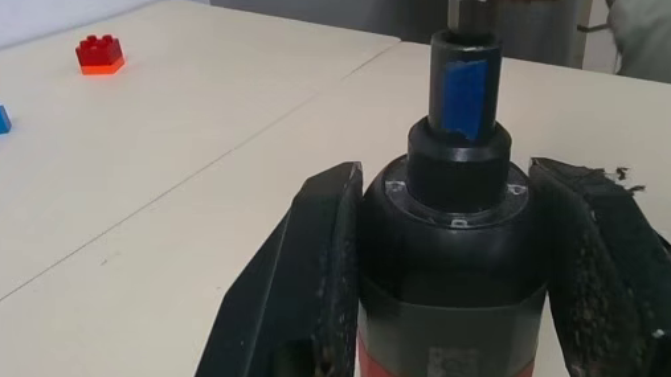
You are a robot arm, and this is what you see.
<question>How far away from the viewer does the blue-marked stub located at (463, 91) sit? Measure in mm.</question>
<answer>It's about 76 millimeters away.</answer>
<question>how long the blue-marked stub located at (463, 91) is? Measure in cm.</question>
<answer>Around 1.1 centimeters long.</answer>
